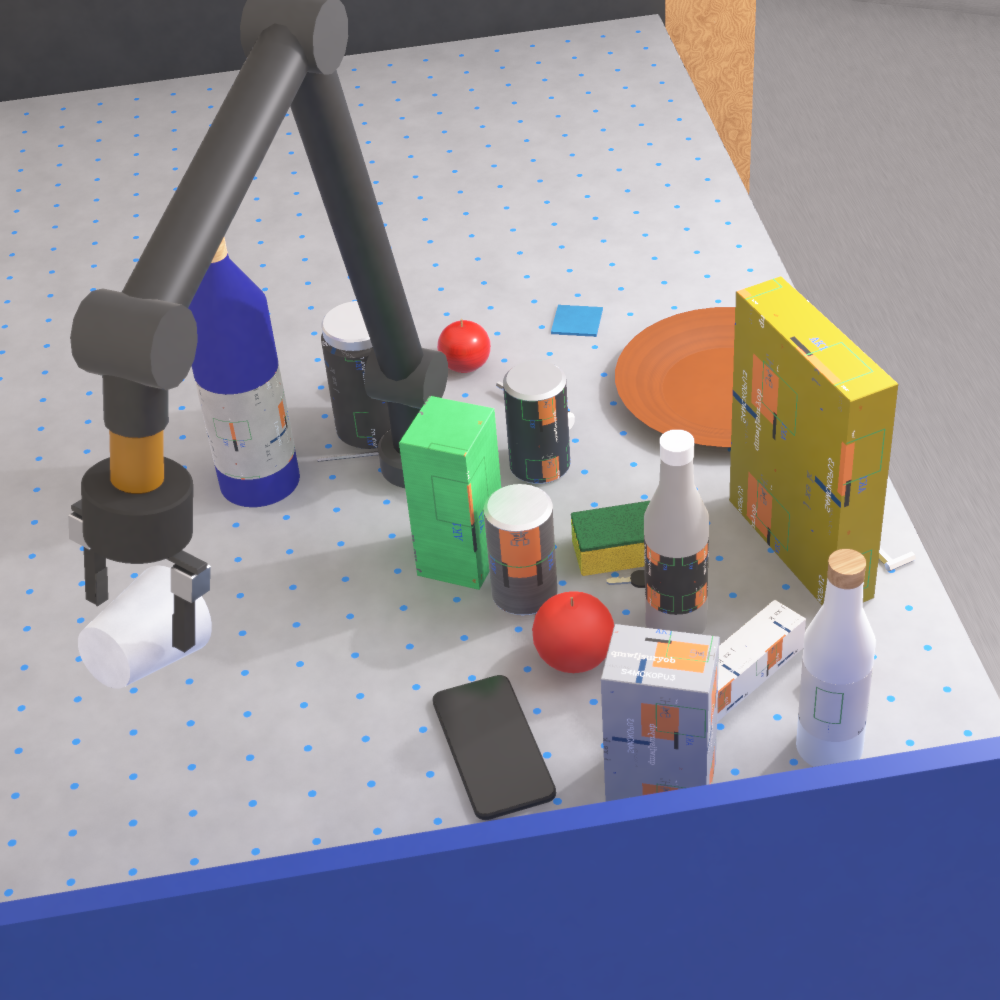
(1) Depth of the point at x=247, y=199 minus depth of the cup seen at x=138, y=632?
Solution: About 0.95 m.
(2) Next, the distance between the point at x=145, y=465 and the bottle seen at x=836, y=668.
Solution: About 0.59 m.
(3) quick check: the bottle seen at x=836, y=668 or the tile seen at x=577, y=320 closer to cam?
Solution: The bottle.
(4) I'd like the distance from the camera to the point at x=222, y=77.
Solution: About 2.58 m.
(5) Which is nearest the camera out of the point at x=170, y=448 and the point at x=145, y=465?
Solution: The point at x=145, y=465.
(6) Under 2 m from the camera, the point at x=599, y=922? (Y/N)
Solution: Y.
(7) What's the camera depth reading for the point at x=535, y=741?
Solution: About 1.58 m.
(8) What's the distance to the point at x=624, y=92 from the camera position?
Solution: About 2.46 m.
